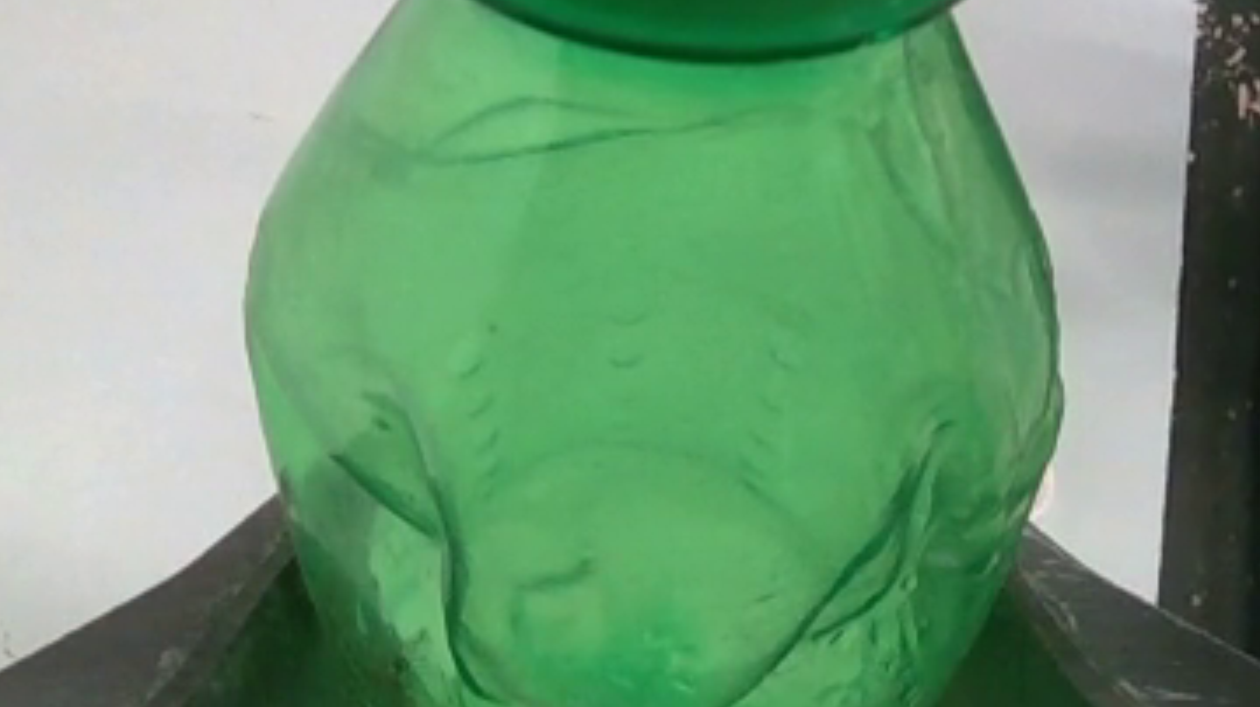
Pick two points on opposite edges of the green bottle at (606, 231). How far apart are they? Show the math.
Physical size ≈ 5.7 cm
Endpoints: (259, 222), (1046, 243)
Size in pixels = √((1046 - 259)² + (243 - 222)²) = 787 px
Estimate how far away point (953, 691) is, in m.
0.125
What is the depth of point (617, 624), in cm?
8.8
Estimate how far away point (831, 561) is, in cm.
8.9
